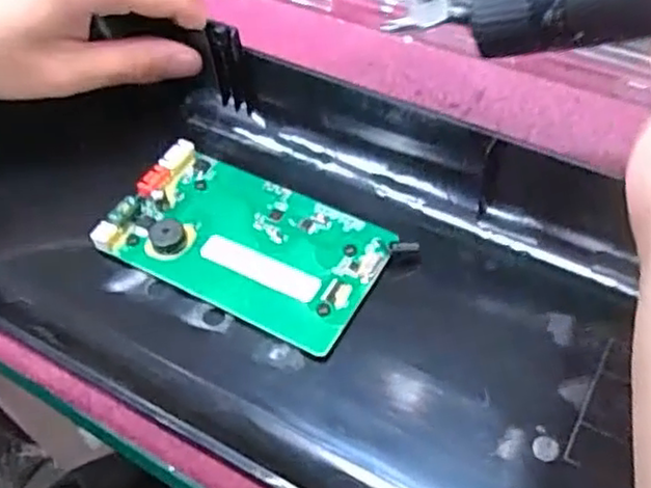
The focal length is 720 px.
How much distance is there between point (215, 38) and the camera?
0.980 ft

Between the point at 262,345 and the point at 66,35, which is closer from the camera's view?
the point at 262,345

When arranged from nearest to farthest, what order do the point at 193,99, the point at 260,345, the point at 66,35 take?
1. the point at 260,345
2. the point at 66,35
3. the point at 193,99

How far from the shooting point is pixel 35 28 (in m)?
0.28

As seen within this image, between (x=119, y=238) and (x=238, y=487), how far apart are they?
0.364 feet

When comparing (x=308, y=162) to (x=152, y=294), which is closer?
(x=152, y=294)

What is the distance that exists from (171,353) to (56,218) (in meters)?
0.15

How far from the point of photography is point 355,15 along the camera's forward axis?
383 millimetres

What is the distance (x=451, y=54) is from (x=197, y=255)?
0.535ft

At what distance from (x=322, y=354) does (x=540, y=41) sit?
0.439ft

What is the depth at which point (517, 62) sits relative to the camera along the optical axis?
1.117ft

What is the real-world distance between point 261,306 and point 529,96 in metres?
0.17

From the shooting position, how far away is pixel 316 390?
251 millimetres

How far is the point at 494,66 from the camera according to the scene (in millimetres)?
344

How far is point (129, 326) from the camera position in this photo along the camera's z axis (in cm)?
27.4

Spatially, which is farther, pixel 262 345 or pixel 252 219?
pixel 252 219

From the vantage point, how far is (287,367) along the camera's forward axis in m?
0.26

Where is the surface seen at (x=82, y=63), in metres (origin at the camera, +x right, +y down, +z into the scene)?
(-0.099, -0.074, 0.298)

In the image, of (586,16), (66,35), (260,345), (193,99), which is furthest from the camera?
(193,99)

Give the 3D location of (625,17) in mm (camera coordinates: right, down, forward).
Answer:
(100, -75, 235)

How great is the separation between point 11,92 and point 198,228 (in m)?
0.10

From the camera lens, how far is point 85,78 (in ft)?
0.99

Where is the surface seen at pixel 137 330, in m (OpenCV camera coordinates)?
(-0.070, 0.032, 0.272)
